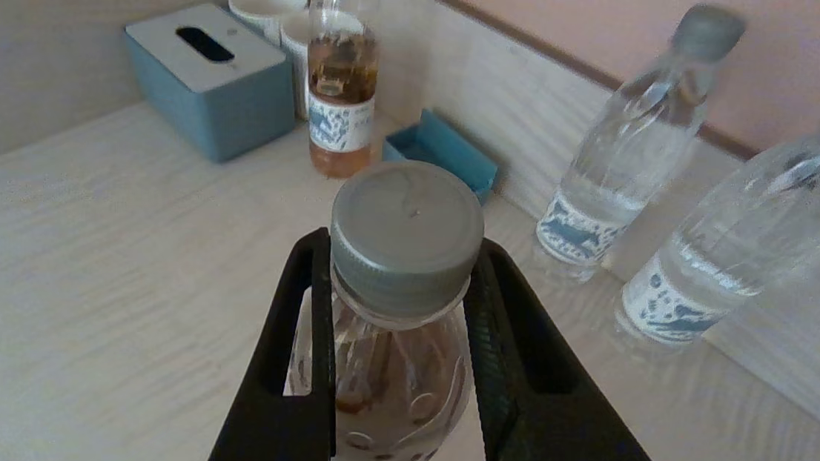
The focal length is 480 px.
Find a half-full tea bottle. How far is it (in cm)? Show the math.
Position in the image: (341, 97)
Endpoints: (307, 91), (375, 89)
Apparent size = sqrt((375 - 307)^2 + (91 - 89)^2) = 68 px
Actual size: about 6.3 cm
Distance from the camera = focal length * actual size / apparent size = 480 * 6.3 / 68 = 44.5 cm
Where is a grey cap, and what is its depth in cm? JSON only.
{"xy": [406, 229], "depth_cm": 10.8}
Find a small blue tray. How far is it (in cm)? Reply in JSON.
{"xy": [441, 151], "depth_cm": 49.1}
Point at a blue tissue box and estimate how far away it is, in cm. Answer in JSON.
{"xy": [210, 78], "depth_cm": 45.1}
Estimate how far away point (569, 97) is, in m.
0.39
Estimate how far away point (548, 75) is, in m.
0.39
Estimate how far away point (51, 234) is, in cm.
44.2
